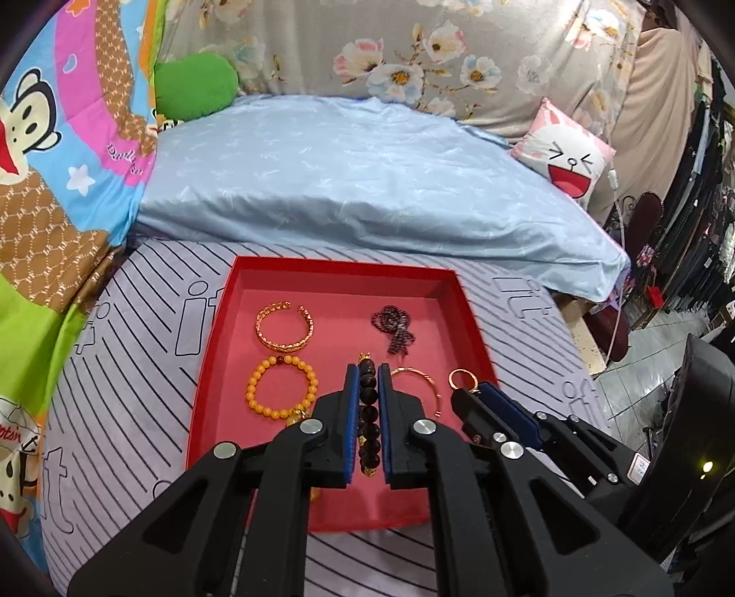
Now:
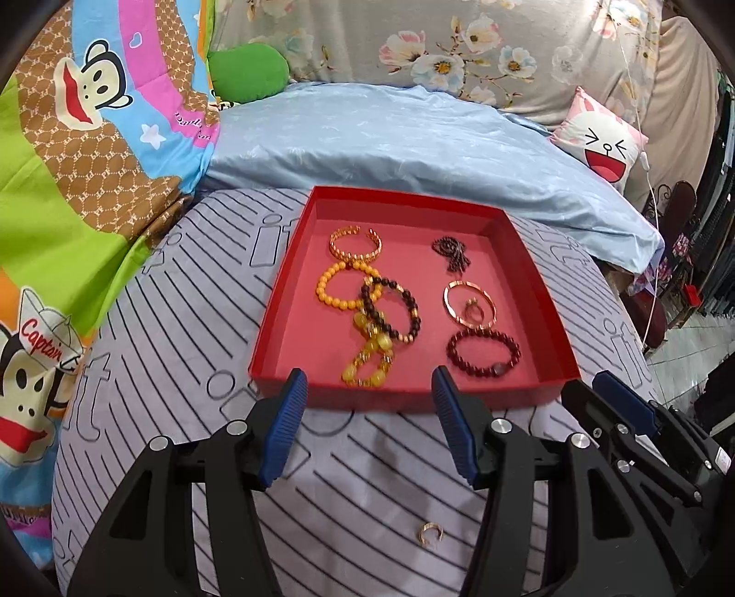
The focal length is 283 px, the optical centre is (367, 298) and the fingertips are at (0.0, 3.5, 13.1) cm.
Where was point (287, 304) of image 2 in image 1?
[212, 413]
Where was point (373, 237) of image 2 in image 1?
[305, 315]
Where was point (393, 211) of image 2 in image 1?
[328, 280]
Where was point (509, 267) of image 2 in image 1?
[459, 342]
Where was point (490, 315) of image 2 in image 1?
[433, 406]
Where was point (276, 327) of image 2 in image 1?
[204, 440]
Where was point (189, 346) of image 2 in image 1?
[129, 450]
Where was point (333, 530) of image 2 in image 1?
out of view
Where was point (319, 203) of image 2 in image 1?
[244, 273]
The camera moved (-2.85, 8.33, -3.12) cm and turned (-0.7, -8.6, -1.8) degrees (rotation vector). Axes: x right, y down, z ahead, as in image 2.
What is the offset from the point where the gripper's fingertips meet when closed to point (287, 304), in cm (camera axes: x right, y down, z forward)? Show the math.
Match in image 1: (212, 413)
Lens distortion: too large to triangulate
Depth ≈ 24.3 cm
Right of the camera ≈ -7.1 cm
Down from the camera ≈ 0.6 cm
From the fingertips = (right, down, depth) - fingertips = (-7.1, 0.6, 24.3) - (0.0, 3.5, 13.1) = (-7.1, -2.9, 11.2) cm
Between the fingers? no
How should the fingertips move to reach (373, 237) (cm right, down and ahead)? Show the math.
Match in image 1: (305, 315)
Lens distortion: small
Without the rotation = (305, 315) rotated by (0.7, 8.6, 1.8) degrees = (348, 310)
Shift in y = 310 - 237 = 73 px
Pixels from centre = 310 - 298 = 12 px
Depth = (focal length · move down - pixels from centre · move ahead) / shift = (283 · 8.33 - 12 · (-3.12)) / 73 = (2357.39 - (-37.44)) / 73 = 2394.83 / 73 = 32.8 cm
Right of the camera = (x - centre x) · depth / focal length = (373 - 367) · 32.8 / 283 = 0.7 cm
Down from the camera = (y - centre y) · depth / focal length = (237 - 298) · 32.8 / 283 = -7.1 cm
From the fingertips = (right, down, depth) - fingertips = (0.7, -7.1, 32.8) - (0.0, 3.5, 13.1) = (0.7, -10.6, 19.7) cm
Between the fingers? no
